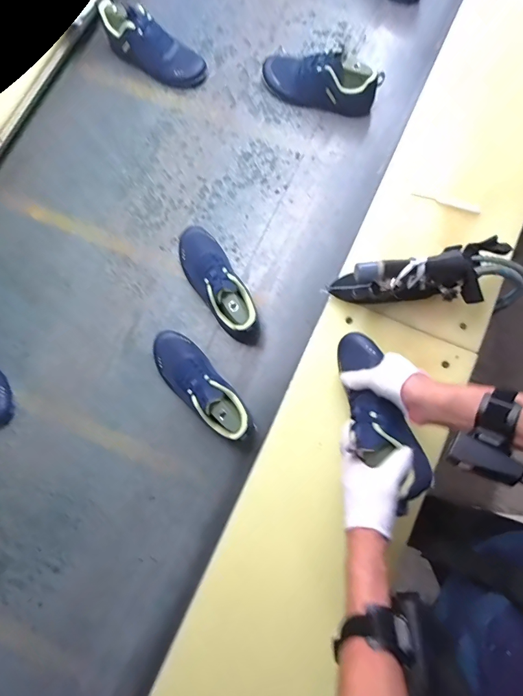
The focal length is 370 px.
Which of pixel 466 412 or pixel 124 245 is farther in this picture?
pixel 124 245

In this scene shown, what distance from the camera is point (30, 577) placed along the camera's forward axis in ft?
2.128

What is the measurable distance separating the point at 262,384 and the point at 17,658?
60.2 cm

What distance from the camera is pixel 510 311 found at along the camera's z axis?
1354mm

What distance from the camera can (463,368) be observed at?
60.8cm

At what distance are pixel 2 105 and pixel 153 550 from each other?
964 millimetres

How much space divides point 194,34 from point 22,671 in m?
1.313

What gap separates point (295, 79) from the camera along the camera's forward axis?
2.521 feet

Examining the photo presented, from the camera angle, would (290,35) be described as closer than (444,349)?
No

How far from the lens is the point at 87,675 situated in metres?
0.604

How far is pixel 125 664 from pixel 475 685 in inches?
21.03

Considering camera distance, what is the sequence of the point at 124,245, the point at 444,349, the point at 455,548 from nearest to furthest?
the point at 455,548 → the point at 444,349 → the point at 124,245

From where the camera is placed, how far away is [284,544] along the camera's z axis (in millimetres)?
600

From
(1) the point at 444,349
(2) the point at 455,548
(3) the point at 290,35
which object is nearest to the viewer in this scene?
(2) the point at 455,548

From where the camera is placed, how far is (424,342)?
0.624m

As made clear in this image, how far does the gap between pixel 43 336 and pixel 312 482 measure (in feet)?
1.931

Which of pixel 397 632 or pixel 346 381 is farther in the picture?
pixel 346 381

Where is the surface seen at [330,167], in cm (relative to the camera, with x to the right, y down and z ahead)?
(14.6, -37.9, 76.3)

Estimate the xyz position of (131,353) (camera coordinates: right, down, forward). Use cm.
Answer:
(-25.1, 1.0, 71.6)

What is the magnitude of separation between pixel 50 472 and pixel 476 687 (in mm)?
680

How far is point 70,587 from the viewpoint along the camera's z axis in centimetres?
63.9

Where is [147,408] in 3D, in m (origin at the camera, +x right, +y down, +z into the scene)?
(-0.213, 0.115, 0.696)

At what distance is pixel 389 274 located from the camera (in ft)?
1.838
